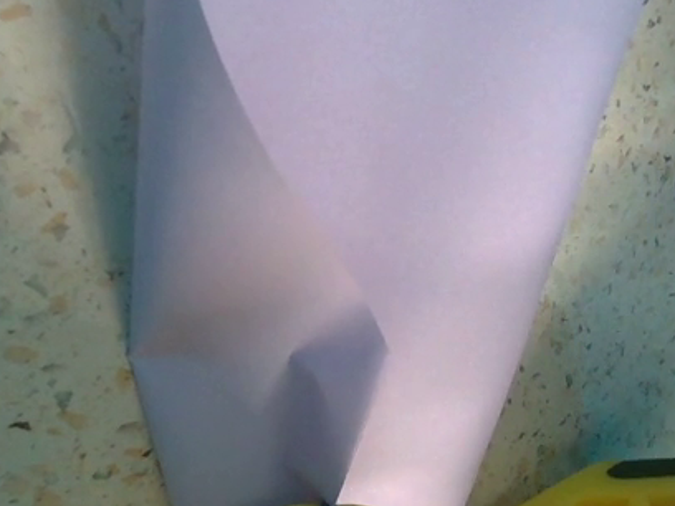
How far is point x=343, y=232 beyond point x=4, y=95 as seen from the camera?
roughly 2.5cm
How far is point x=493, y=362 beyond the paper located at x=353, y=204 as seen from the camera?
roughly 2.5cm
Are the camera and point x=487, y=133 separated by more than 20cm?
no
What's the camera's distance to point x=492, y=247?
roughly 11.2cm
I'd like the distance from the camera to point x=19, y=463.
roughly 7.4cm
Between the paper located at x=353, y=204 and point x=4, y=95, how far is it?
roughly 4.7cm
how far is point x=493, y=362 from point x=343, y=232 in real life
roughly 4.4cm
